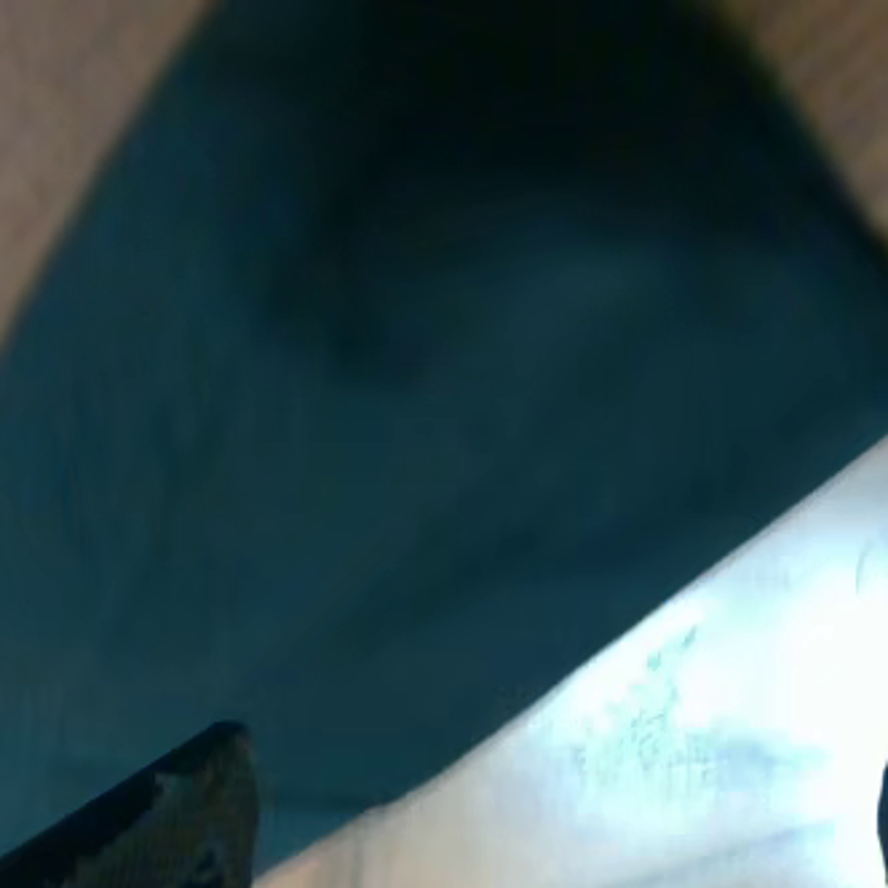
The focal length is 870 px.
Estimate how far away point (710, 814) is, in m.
0.18
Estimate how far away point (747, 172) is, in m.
0.14
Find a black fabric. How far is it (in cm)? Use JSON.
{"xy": [474, 324], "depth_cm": 15.2}
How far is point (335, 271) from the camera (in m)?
0.15
